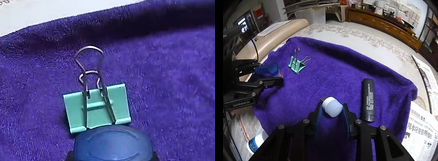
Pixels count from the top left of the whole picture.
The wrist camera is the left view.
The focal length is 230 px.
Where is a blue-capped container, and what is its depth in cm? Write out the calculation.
Position in the image: (113, 151)
Opposite edges: (73, 156), (152, 156)
Size in pixels = 152 − 73 = 79 px
True size ≈ 3.4 cm
Distance = focal length × true size / size in pixels = 230 × 3.4 / 79 = 9.9 cm
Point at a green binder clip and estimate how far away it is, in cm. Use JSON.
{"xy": [96, 108], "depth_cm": 14.9}
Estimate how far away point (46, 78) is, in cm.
17.8
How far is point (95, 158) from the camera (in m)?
0.093
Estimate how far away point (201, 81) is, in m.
0.177
